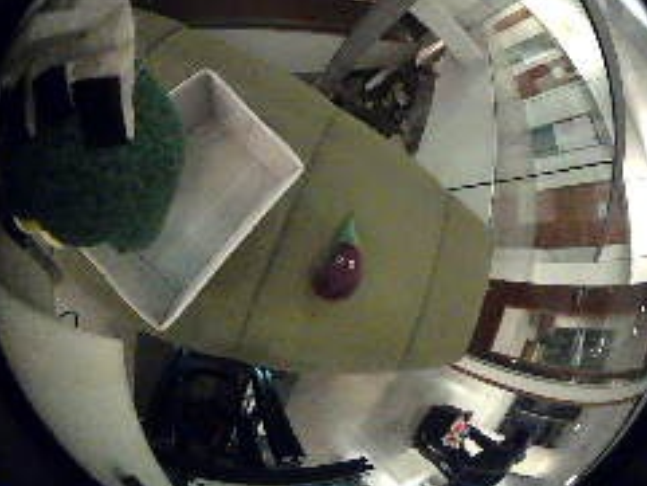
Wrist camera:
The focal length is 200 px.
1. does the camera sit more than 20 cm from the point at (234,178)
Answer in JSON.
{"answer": true}
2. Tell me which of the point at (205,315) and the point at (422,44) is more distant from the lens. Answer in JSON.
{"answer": "point at (422,44)"}
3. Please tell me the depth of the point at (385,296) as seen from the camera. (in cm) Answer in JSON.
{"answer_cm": 60.6}
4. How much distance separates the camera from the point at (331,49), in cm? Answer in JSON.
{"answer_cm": 347.8}
